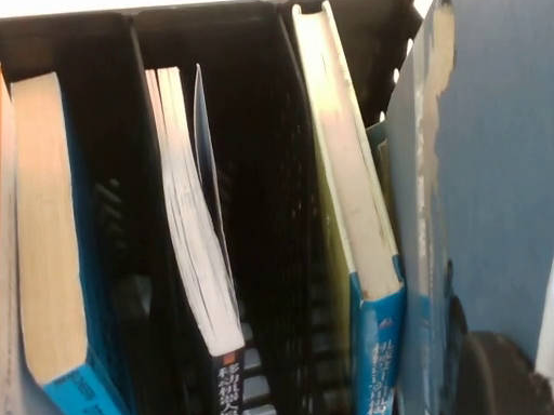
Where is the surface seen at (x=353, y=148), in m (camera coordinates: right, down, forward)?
(0.037, -0.029, 0.318)

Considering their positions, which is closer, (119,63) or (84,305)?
(84,305)

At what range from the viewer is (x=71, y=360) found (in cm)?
25.2

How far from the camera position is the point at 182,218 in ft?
0.969

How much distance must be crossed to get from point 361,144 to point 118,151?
0.160 meters

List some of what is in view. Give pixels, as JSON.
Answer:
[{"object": "book stand", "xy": [274, 160]}]

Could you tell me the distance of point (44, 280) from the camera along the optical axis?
27.2cm

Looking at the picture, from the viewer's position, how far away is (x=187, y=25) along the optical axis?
1.161ft

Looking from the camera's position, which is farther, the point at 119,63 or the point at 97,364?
the point at 119,63

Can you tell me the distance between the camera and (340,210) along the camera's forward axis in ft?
0.974

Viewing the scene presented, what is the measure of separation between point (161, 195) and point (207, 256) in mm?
43

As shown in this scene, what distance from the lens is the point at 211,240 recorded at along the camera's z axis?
0.947ft

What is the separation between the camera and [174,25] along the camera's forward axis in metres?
0.352

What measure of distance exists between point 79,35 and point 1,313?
162 millimetres

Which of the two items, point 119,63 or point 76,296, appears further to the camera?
point 119,63

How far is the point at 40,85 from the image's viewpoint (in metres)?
0.345

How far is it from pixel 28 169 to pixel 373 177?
6.38 inches

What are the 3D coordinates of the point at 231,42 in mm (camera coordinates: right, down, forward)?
(-26, -93, 369)
